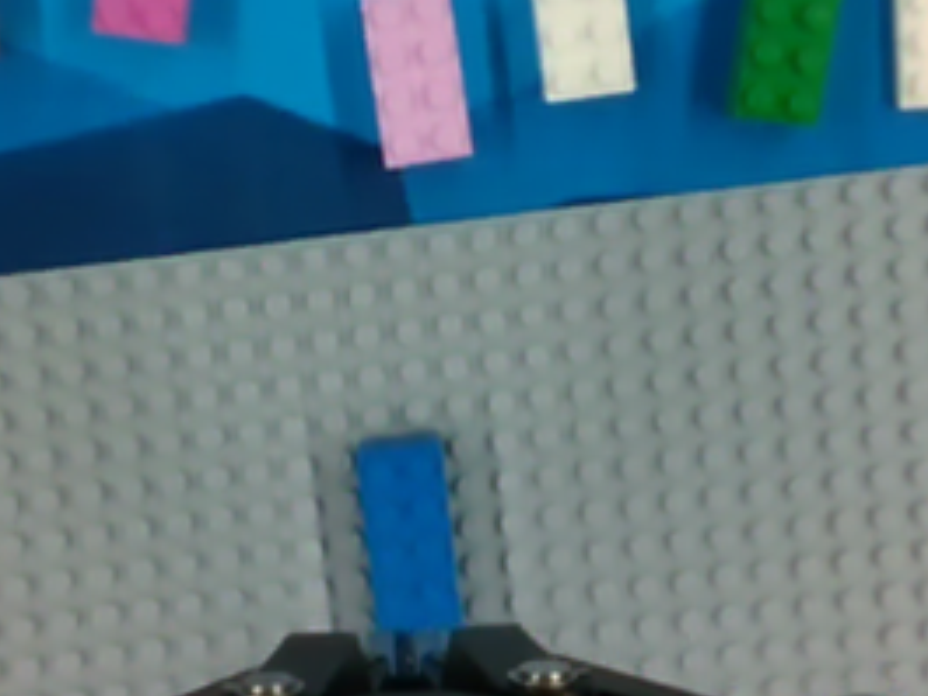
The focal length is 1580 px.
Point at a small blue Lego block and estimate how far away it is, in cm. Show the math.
Position in the image: (404, 459)
Edges: (367, 539), (450, 530)
Span in pixels = sqrt((450 - 367)^2 + (539 - 530)^2) = 83 px
Physical span: about 1.6 cm
Distance from the camera = focal length * physical span / span in pixels = 1580 * 1.6 / 83 = 30.5 cm
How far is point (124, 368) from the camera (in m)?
0.30
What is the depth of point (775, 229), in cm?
30.4
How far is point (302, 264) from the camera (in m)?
0.30
